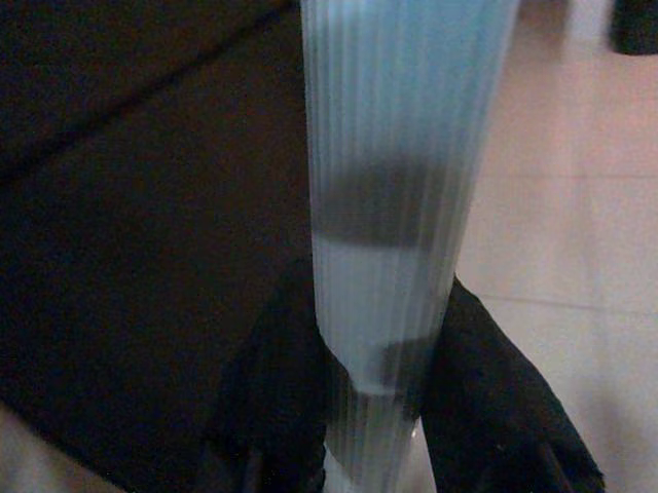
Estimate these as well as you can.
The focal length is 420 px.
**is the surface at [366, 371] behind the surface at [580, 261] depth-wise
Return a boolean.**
false

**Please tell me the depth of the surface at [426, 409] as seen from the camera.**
approximately 7.5 cm

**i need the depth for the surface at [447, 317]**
approximately 7.3 cm

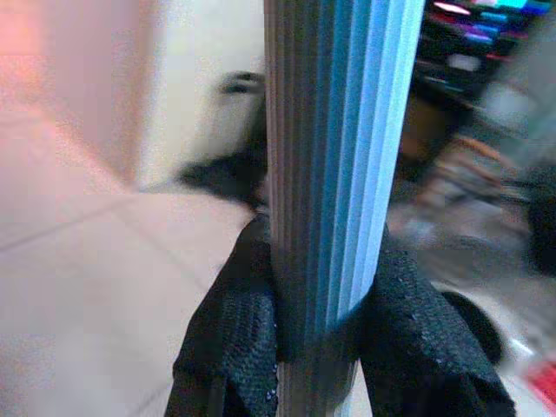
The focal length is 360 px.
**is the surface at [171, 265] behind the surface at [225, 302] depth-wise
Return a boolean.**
true

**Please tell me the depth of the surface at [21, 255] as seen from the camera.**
approximately 84.9 cm

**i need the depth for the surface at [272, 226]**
approximately 6.6 cm

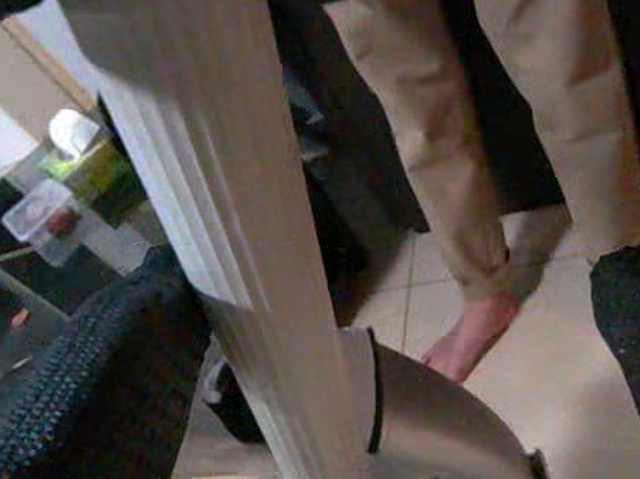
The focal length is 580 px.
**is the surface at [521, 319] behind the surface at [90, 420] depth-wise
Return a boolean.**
true

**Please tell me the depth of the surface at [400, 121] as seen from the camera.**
approximately 72.4 cm

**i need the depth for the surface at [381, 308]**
approximately 99.6 cm

